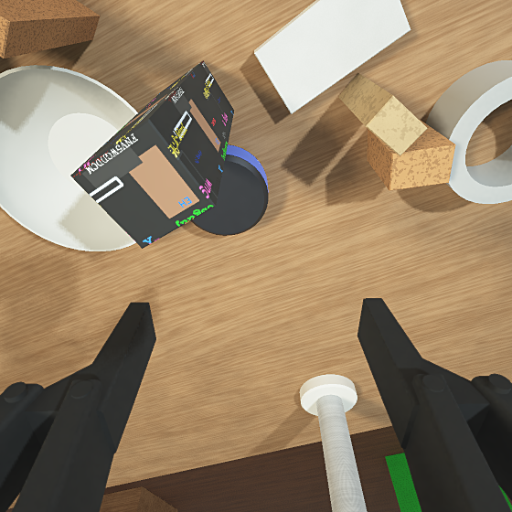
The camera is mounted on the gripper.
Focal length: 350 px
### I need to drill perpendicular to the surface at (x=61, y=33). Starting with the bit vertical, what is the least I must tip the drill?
90 deg

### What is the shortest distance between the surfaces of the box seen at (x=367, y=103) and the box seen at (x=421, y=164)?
7 millimetres

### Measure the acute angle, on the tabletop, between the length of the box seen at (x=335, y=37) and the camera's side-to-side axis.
35 deg

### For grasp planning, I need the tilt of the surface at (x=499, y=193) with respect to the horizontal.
0 deg

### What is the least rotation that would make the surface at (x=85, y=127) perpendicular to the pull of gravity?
0 deg

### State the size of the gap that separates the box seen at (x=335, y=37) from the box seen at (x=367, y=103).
9 millimetres

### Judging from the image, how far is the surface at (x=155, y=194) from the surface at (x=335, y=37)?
200 millimetres

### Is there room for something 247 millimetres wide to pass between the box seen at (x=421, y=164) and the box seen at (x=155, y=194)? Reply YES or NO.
NO

